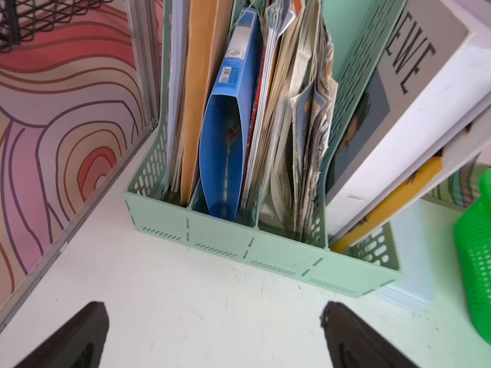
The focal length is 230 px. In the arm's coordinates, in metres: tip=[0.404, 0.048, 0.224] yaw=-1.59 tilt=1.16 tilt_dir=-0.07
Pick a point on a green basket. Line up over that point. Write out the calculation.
Green basket: pixel (179, 225)
Spot straight below the gripper: (195, 361)
Gap right in the picture ~ -0.028 m
Gap up in the picture ~ 0.127 m
Picture right, in the arm's axes = (cos(yaw), sin(yaw)) = (cos(-1.59), sin(-1.59)) = (-0.019, -1.000)
Picture up, in the arm's axes = (-sin(yaw), cos(yaw)) = (1.000, -0.019)
Move = gap right * picture right + gap up * picture up = -0.028 * (-0.019, -1.000) + 0.127 * (1.000, -0.019) = (0.128, 0.026) m
New position = tip + move = (0.404, 0.048) + (0.128, 0.026) = (0.532, 0.074) m
Distance to move = sqrt(0.128**2 + 0.026**2) = 0.131 m
Lined up before moving (within 0.02 m)? 0.131 >= 0.02, so no
